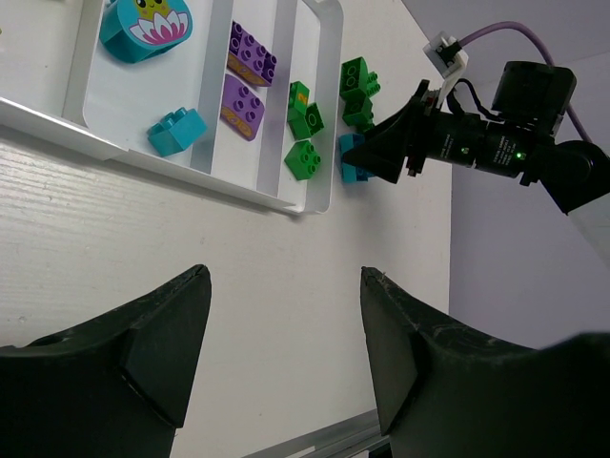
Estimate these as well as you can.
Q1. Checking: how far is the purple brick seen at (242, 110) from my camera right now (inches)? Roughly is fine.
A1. Roughly 14 inches.

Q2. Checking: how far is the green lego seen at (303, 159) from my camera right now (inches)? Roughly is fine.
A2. Roughly 16 inches.

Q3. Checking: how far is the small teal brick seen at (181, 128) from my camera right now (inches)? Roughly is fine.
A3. Roughly 11 inches.

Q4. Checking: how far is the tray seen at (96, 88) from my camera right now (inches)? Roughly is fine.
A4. Roughly 10 inches.

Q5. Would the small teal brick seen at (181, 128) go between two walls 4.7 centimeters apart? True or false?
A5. true

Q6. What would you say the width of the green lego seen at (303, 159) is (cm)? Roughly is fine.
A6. Around 4 centimeters, I'd say.

